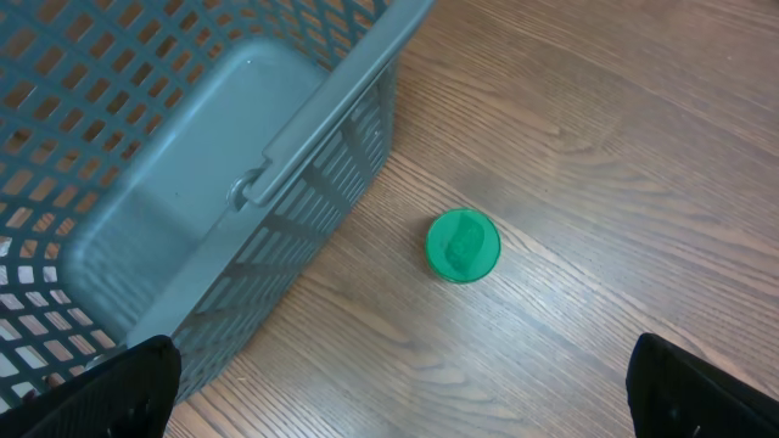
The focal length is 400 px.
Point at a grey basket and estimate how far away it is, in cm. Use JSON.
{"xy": [184, 183], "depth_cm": 43.3}
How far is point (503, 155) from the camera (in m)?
0.442
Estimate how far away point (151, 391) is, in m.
0.086
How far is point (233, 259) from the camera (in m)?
0.187
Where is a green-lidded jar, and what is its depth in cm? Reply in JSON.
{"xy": [463, 247], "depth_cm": 34.8}
